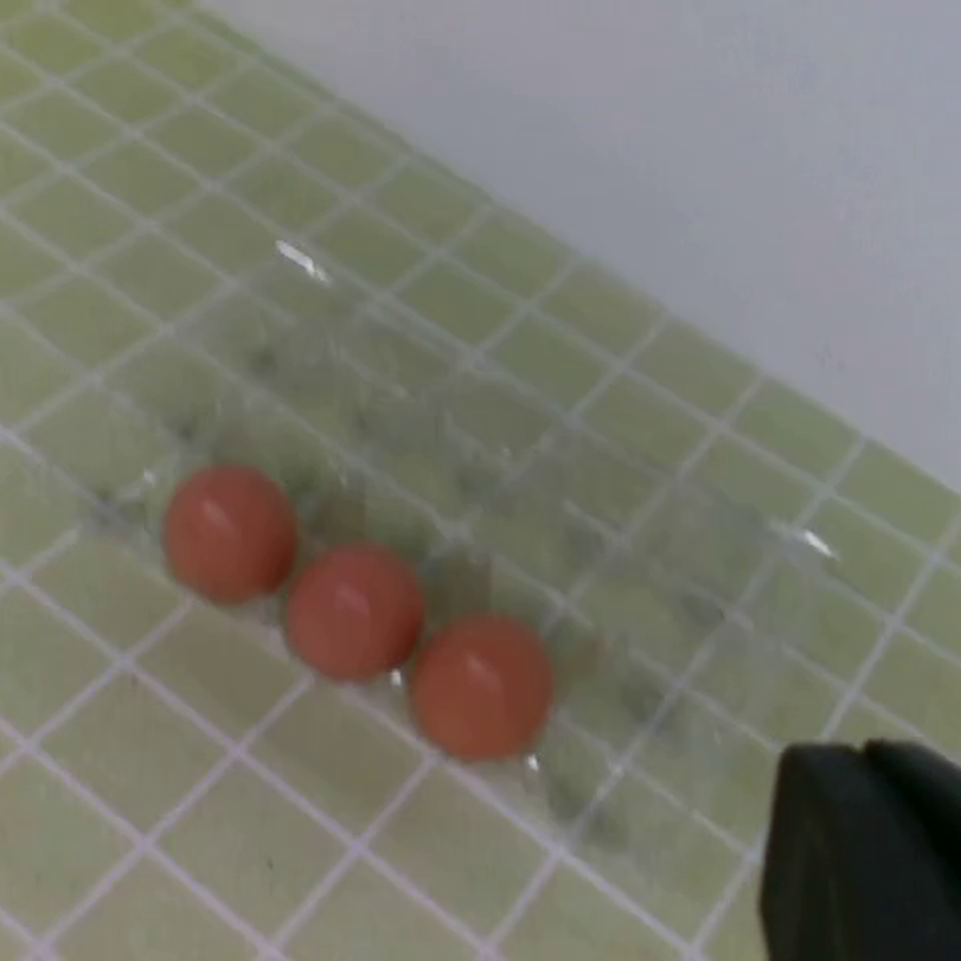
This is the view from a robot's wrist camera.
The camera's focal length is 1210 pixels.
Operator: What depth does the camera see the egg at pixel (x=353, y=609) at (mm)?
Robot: Close to 360 mm.
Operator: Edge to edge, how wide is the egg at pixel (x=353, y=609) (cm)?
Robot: roughly 4.3 cm
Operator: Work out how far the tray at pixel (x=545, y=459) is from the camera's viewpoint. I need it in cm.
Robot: Looks like 47.6 cm.
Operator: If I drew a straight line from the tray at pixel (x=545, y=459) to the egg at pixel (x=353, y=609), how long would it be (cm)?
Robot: Looks like 14.6 cm.
